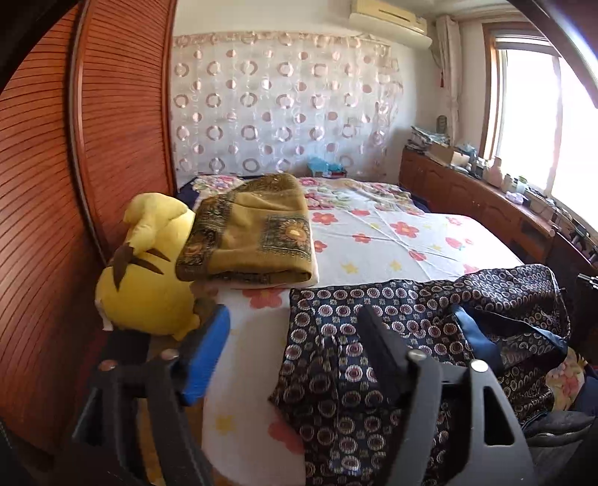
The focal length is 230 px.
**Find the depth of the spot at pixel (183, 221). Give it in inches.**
approximately 19.8 inches

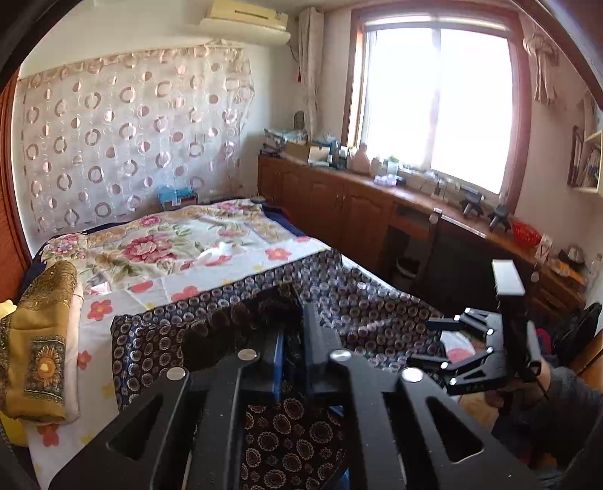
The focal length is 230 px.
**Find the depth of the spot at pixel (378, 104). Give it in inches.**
approximately 60.5 inches

